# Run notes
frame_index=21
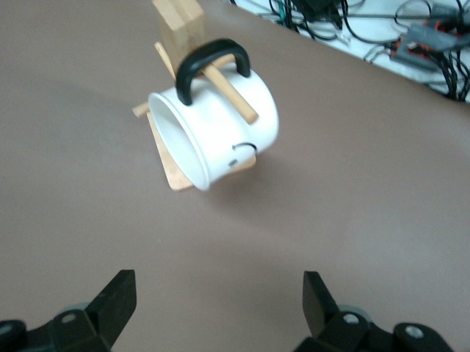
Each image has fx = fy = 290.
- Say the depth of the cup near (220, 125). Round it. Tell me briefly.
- It's roughly 23 centimeters from the lens.
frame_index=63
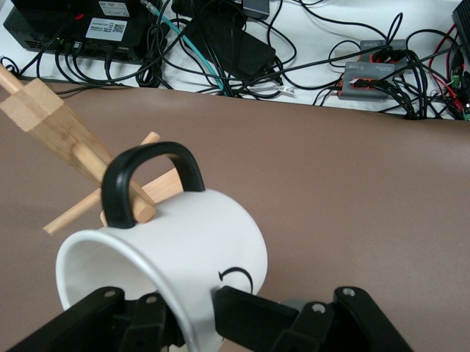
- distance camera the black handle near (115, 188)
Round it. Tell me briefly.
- 13 centimeters.
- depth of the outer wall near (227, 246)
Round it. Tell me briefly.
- The depth is 15 centimeters.
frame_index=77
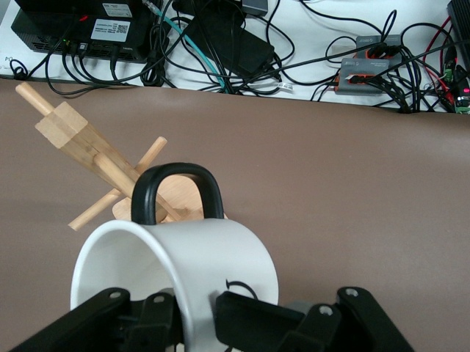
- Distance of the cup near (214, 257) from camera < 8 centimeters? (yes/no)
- no
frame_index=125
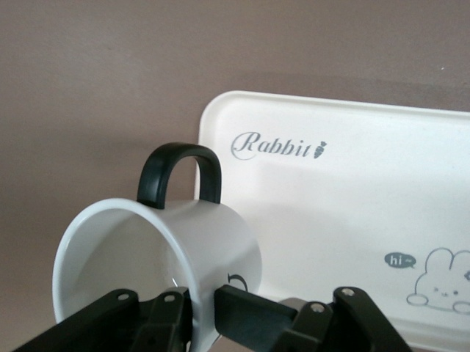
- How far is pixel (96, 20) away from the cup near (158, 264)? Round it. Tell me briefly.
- The distance is about 24 centimeters.
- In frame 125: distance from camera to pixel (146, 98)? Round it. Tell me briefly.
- Around 28 centimeters.
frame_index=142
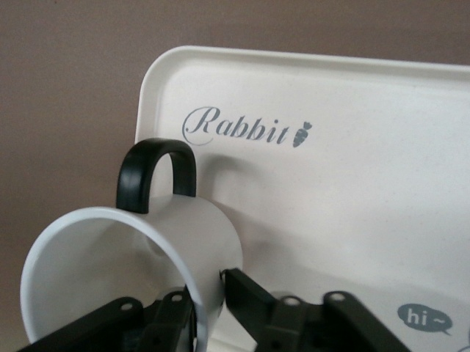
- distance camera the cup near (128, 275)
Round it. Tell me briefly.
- Roughly 18 centimeters.
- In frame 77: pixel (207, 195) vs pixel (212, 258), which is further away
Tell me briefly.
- Pixel (207, 195), by depth.
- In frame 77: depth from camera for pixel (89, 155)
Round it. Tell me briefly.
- Maybe 19 centimeters.
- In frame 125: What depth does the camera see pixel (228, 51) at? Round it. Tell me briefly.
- It's 26 centimeters away.
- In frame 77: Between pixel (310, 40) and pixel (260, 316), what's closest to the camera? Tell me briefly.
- That's pixel (260, 316).
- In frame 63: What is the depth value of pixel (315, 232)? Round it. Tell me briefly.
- About 47 centimeters.
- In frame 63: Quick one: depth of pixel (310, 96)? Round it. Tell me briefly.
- 57 centimeters from the camera.
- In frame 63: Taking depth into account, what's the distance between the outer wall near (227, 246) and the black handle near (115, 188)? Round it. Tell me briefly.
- Approximately 6 centimeters.
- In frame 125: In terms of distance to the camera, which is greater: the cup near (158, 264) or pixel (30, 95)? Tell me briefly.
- Pixel (30, 95) is farther.
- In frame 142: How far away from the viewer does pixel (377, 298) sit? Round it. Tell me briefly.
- Around 17 centimeters.
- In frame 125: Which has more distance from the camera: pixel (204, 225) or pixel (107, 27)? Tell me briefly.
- I think pixel (107, 27).
